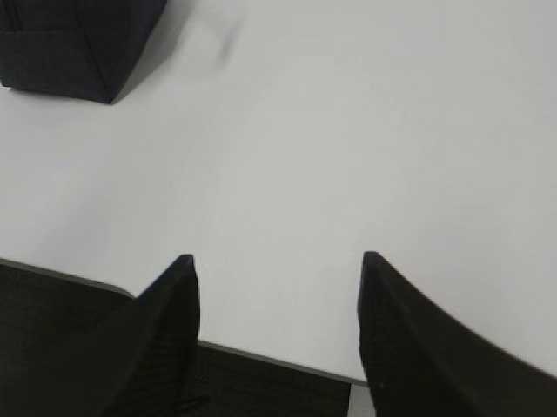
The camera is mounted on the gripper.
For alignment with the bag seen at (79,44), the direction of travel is left.
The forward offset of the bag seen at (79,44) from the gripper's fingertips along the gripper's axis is 31.2 centimeters.
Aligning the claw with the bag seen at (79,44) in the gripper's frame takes 17.1 centimeters to the left and 3.5 centimeters up.
